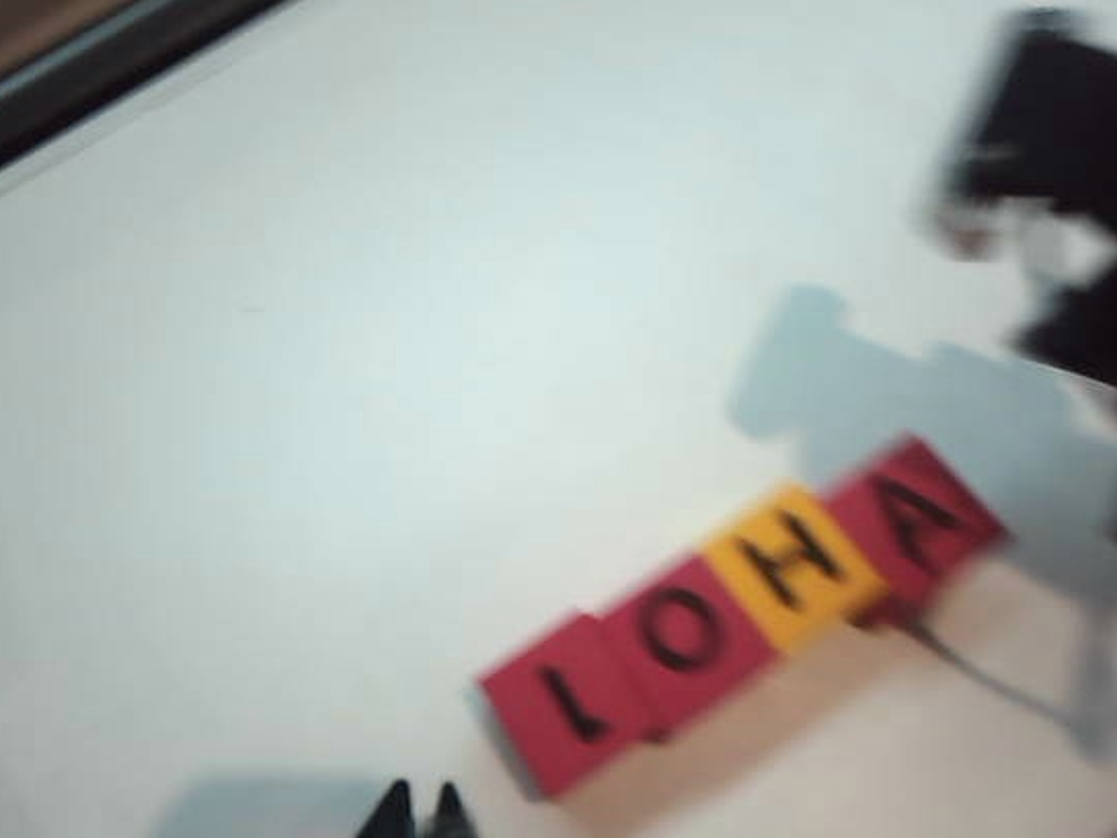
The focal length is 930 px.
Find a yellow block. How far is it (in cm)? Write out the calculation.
Location: (793, 567)
Opposite edges: (750, 511), (833, 621)
Size in pixels = sqrt((833 - 750)^2 + (621 - 511)^2) = 138 px
Physical size: about 5.1 cm
Depth = focal length * physical size / size in pixels = 930 * 5.1 / 138 = 34.4 cm
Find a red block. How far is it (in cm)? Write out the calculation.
Location: (565, 701)
Opposite edges: (534, 646), (603, 762)
Size in pixels = sqrt((603 - 534)^2 + (762 - 646)^2) = 135 px
Physical size: about 4.9 cm
Depth = focal length * physical size / size in pixels = 930 * 4.9 / 135 = 33.8 cm
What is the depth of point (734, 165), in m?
0.489
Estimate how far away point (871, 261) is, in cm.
46.0
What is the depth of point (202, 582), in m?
0.442
